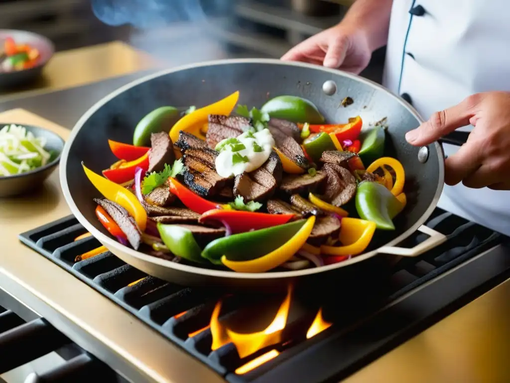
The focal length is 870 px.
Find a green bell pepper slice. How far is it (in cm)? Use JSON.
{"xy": [251, 243], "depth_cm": 75.9}
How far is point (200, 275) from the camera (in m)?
0.722
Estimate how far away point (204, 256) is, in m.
0.765
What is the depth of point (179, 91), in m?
1.055
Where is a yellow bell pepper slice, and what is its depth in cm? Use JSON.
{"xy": [274, 254], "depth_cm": 75.0}
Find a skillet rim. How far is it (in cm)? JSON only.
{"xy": [233, 273], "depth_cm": 72.0}
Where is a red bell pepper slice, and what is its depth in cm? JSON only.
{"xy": [245, 219], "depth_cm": 80.5}
